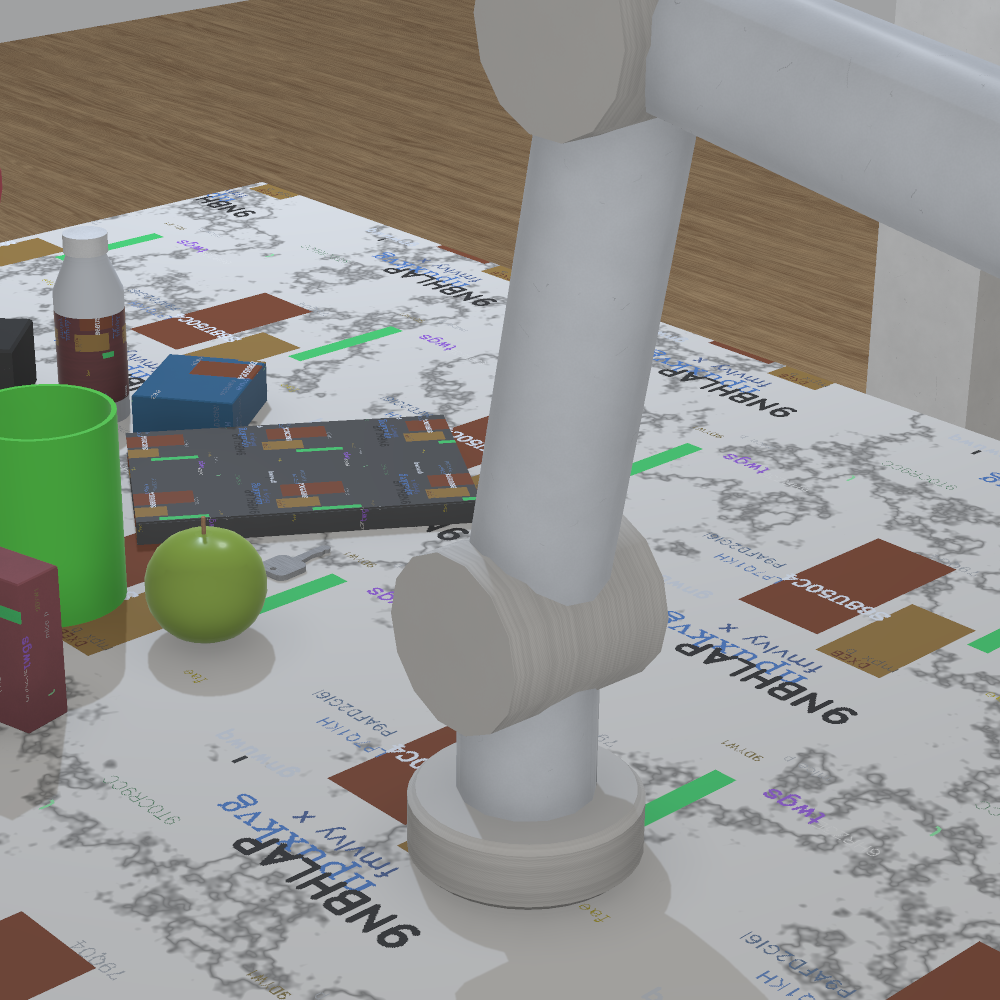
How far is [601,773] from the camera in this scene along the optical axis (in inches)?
45.48

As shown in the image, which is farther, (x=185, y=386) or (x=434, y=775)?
(x=185, y=386)

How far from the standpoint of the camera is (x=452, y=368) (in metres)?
1.753

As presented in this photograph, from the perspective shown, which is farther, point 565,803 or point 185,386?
point 185,386

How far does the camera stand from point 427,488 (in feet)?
4.972

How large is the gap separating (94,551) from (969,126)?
0.695m

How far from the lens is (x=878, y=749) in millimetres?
1250

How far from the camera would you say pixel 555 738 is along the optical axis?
1099 mm

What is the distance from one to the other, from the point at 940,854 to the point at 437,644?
27.1 cm

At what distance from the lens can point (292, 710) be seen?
4.202 ft

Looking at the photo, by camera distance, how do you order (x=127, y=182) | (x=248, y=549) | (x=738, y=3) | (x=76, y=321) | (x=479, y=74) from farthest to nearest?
(x=479, y=74) > (x=127, y=182) > (x=76, y=321) > (x=248, y=549) > (x=738, y=3)

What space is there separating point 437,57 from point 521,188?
4.078 feet

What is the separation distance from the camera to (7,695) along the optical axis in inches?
49.33

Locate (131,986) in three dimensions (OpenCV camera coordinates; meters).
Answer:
(-0.161, 0.212, 1.052)

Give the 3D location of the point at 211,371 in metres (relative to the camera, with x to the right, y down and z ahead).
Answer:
(-0.198, -0.088, 1.657)

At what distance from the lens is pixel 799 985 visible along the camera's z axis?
3.472 ft

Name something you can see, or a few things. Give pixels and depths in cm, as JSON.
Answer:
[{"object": "key", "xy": [291, 564], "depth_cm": 143.7}, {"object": "book", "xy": [299, 478], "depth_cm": 152.8}]

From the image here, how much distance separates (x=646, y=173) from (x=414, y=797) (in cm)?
33.8
